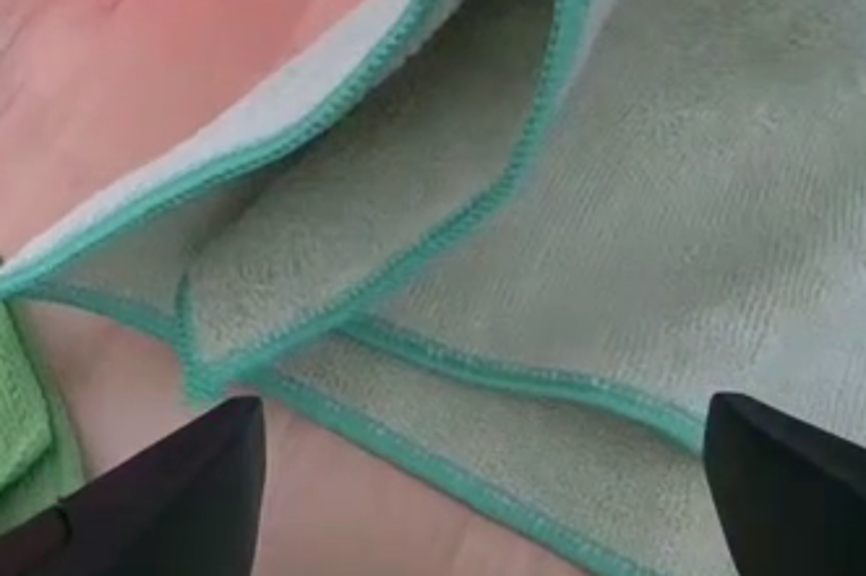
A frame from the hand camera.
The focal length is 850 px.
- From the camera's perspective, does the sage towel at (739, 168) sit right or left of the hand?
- right
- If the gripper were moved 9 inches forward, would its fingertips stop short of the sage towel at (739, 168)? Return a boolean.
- false
